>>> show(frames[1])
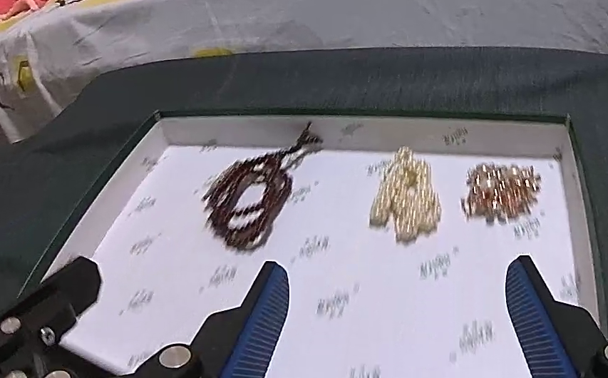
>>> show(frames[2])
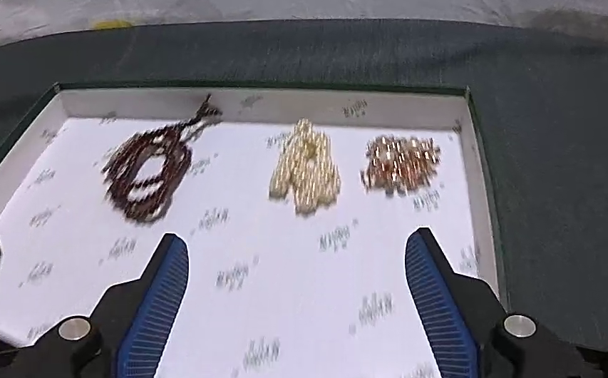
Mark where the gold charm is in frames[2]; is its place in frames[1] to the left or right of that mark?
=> right
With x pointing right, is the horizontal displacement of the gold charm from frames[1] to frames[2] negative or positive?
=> negative
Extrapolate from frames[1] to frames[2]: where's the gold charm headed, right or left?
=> left
